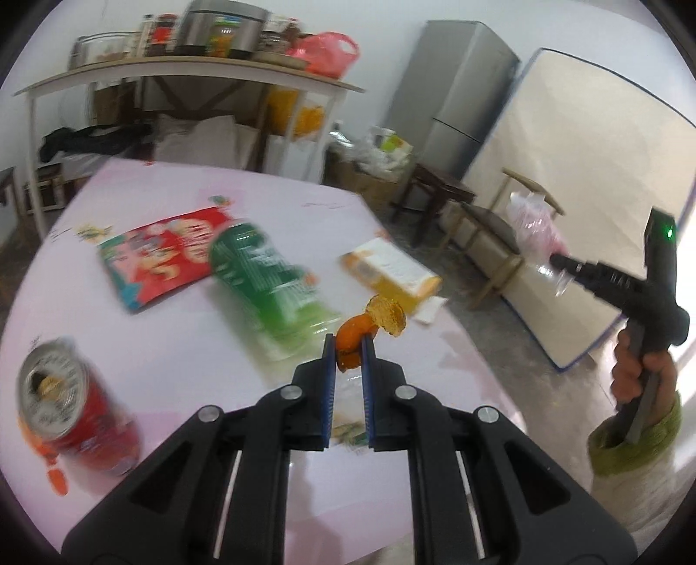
The spot at pixel 551,432 or the pink table near 183,348: which one is farther away from the camera?
Answer: the spot at pixel 551,432
Tell me how far into the scene the yellow carton near 392,270 sits, measured from the camera.
Answer: 13.9 in
Verify: the red snack packet near 165,257 has smaller depth from the camera than the fridge near 456,117.
Answer: yes
Where along the depth axis is the green-labelled plastic bottle near 266,277, counting from the camera?
Answer: 9.0 in
Please give distance of the green-labelled plastic bottle near 266,277 from the pink table near 183,348.
Answer: 4.1 in
If I'm looking through this camera, how far away is the bag near 537,226?
Answer: 8.7 in
If you measured straight from the fridge near 456,117 to the bag near 537,226 with a ruler, what would you get?
Answer: 70.3 in
